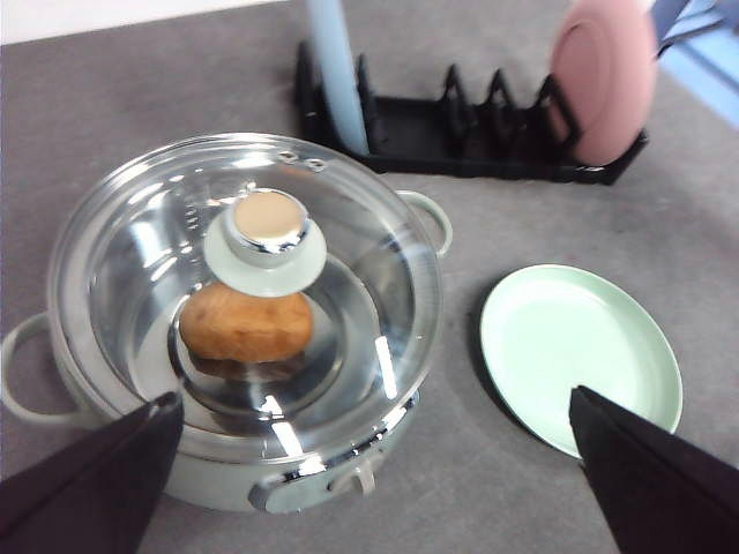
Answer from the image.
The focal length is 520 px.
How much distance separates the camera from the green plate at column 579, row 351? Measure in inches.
Depth: 20.8in.

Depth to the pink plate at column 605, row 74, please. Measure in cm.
Depth: 55.9cm.

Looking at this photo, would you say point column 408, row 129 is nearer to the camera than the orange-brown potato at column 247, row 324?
No

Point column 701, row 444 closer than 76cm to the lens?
Yes

